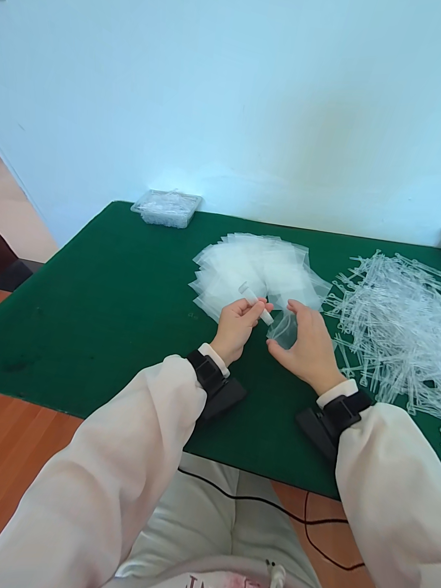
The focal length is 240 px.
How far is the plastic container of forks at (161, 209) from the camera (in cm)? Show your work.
Edge pixels: (132, 204), (193, 214)
True size ~ 18.6 cm
Size in pixels = sqrt((193 - 132)**2 + (214 - 204)**2) = 62 px
Depth = focal length * true size / size in pixels = 240 * 18.6 / 62 = 72.0 cm
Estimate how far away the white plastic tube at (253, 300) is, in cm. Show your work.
Edge pixels: (241, 285), (271, 325)
True size ~ 9.0 cm
Size in pixels = sqrt((271 - 241)**2 + (325 - 285)**2) = 50 px
Depth = focal length * true size / size in pixels = 240 * 9.0 / 50 = 43.2 cm
